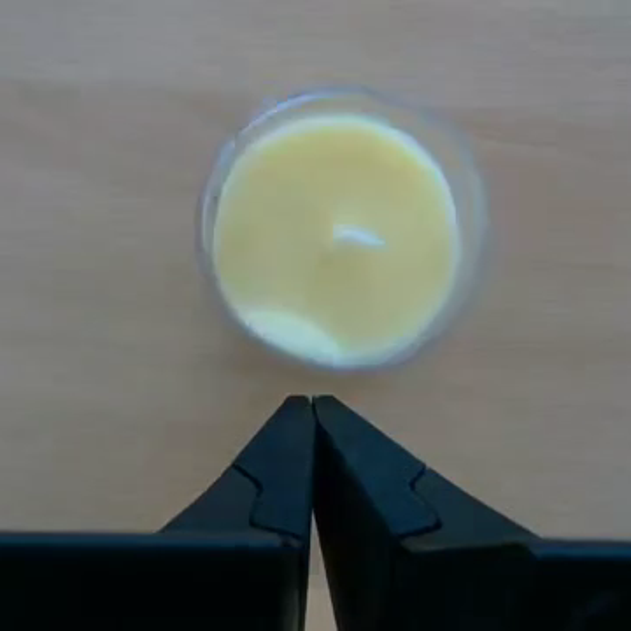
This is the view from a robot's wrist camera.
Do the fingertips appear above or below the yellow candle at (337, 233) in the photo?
In the photo, the fingertips are below the yellow candle at (337, 233).
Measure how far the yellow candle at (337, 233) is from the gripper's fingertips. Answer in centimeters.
3.6 cm from the fingertips.
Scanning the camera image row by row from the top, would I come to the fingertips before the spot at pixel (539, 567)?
Yes.
